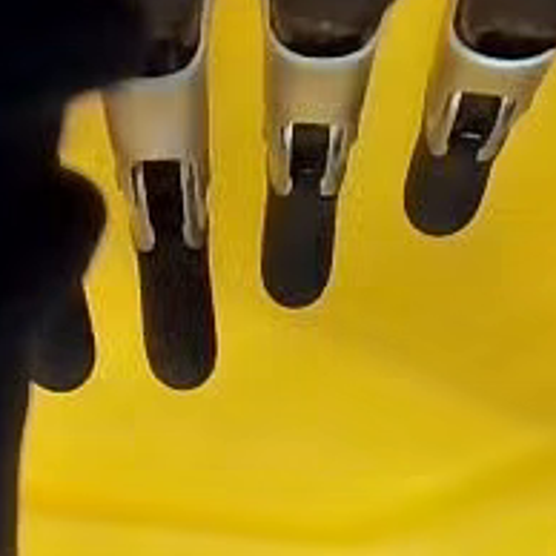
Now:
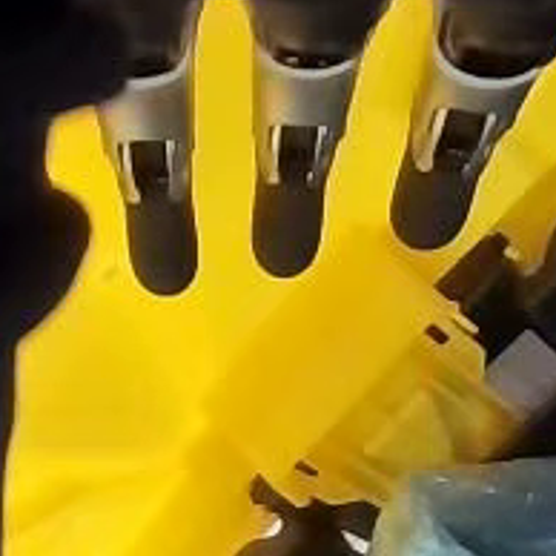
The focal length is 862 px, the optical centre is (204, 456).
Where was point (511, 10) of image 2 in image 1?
on the gripper
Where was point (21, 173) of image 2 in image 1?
on the gripper
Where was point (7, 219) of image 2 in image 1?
on the gripper
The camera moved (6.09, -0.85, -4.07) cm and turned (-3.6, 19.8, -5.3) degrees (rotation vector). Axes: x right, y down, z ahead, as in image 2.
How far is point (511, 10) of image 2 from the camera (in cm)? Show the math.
Match in image 1: it moves with the camera, so can't triangulate
Depth by eye ≈ 9.6 cm
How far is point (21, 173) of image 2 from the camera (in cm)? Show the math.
Match in image 1: it moves with the camera, so can't triangulate
Depth by eye ≈ 6.1 cm
